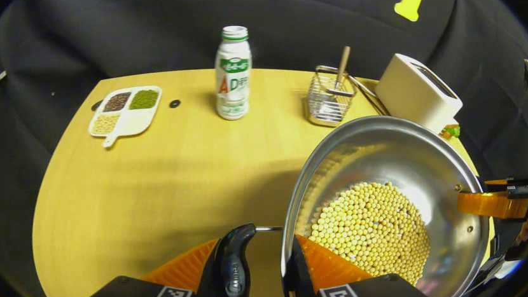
Measured side to side, is the bottle larger than 8 centimeters? Reply YES or NO. NO
Let me check the distance from the white toaster near (419, 98) to the bottle near (232, 60). 41.4 centimeters
